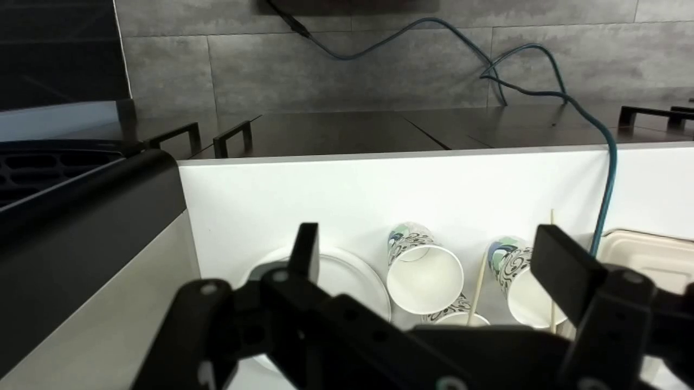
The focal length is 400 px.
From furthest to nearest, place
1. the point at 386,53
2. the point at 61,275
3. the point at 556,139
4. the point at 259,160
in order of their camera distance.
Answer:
the point at 386,53, the point at 556,139, the point at 259,160, the point at 61,275

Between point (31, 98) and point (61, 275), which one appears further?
point (31, 98)

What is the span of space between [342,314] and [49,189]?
1.152 feet

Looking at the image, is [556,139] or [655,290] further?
[556,139]

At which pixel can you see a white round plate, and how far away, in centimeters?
(353, 281), 57.3 centimeters

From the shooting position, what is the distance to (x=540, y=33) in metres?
1.29

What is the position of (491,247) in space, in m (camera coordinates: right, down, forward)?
(0.196, 0.071, 0.552)

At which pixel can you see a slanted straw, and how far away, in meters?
(479, 281), 0.564 meters

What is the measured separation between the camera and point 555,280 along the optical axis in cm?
14.1

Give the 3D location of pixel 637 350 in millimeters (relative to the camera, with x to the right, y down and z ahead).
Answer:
(58, 31, 80)

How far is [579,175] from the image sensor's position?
1.759 ft

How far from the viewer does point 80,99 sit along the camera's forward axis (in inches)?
51.80

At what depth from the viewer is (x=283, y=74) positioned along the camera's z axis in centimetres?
131.0

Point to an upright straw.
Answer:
(552, 217)

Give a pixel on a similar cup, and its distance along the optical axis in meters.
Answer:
(531, 295), 0.519 meters

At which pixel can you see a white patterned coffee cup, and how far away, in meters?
(424, 281), 0.514 meters

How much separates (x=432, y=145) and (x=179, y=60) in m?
1.00

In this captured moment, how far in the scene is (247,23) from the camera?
125.8 cm

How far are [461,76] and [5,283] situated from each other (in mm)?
1308

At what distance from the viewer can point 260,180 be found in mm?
526

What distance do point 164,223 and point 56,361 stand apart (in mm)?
198

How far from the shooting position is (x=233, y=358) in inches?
4.37
